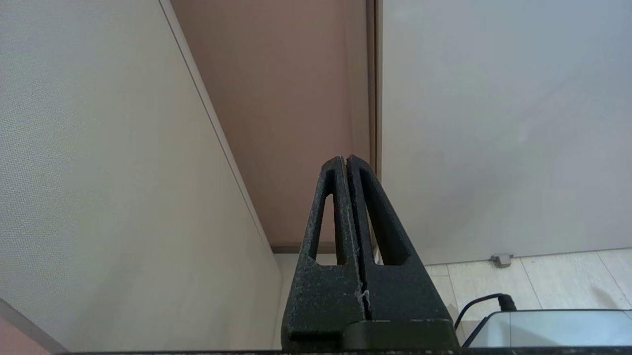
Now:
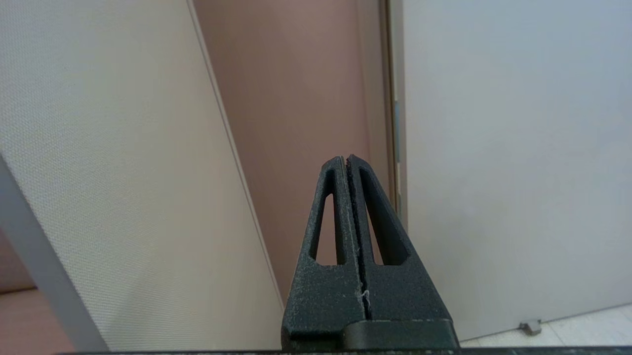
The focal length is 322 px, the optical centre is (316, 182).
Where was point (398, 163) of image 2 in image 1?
[376, 85]
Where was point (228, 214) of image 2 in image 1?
[180, 128]
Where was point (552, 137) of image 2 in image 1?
[562, 67]
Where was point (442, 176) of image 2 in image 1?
[425, 103]
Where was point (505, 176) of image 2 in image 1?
[498, 109]
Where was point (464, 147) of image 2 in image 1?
[454, 72]
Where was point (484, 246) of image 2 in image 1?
[465, 181]
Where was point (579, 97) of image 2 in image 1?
[609, 17]
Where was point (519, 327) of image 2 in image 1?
[490, 259]
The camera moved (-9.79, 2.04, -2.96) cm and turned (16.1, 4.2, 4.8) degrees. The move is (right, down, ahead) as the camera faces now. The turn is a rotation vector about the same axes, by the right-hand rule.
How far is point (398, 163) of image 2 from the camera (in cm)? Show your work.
Same point in image 1: (376, 85)
Lens distortion: small
With the camera's turn undone = (376, 85) rotated by (-16.1, -4.2, -4.8) degrees = (345, 175)
Shift in x = 345 - 398 = -53 px
Pixels from centre = 345 - 316 = 29 px
Depth = (focal length * move right - pixels from centre * move ahead) / shift = (322 * (-9.79) - 29 * (-2.96)) / (-53) = (-3152.38 - (-85.84)) / (-53) = -3066.54 / (-53) = 57.9 cm
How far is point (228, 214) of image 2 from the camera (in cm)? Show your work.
Same point in image 1: (180, 128)
Lens distortion: small
With the camera's turn undone = (180, 128) rotated by (-16.1, -4.2, -4.8) degrees = (151, 232)
Shift in x = 151 - 228 = -77 px
Pixels from centre = 151 - 316 = -165 px
Depth = (focal length * move right - pixels from centre * move ahead) / shift = (322 * (-9.79) - (-165) * (-2.96)) / (-77) = (-3152.38 - 488.4) / (-77) = -3640.78 / (-77) = 47.3 cm
